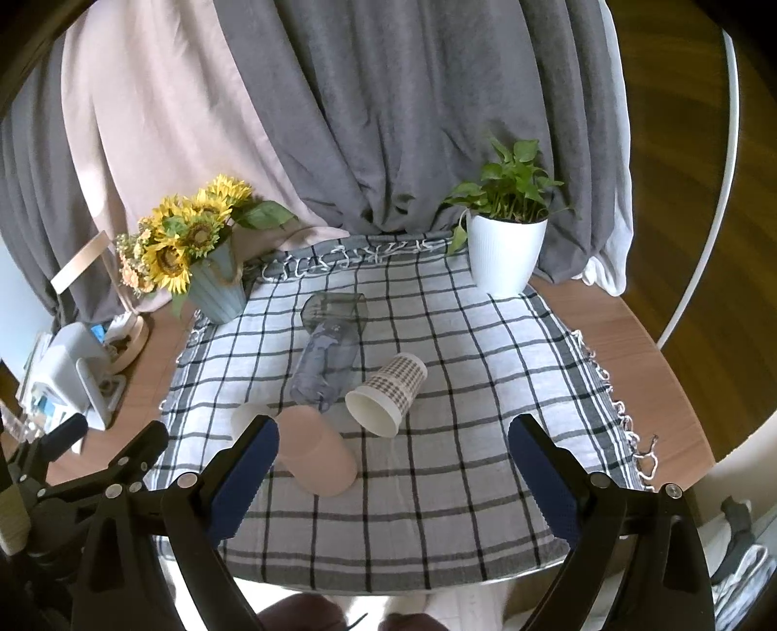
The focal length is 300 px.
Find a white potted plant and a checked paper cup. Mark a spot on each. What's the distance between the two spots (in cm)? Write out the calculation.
White potted plant: pixel (505, 243), depth ≈ 42.7 cm
Checked paper cup: pixel (386, 393), depth ≈ 32.5 cm
Difference across the image ≈ 27.5 cm
Depth difference = 42.7 − 32.5 = 10.2 cm
Total distance = √(difference across the image² + depth difference²) = √(27.5² + 10.2²) = 29.3 cm
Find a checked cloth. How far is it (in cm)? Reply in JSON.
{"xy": [437, 486], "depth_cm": 30.2}
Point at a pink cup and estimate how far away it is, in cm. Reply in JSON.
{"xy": [318, 454], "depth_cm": 24.8}
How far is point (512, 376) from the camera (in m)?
0.393
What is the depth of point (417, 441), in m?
0.345
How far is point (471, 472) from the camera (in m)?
0.308
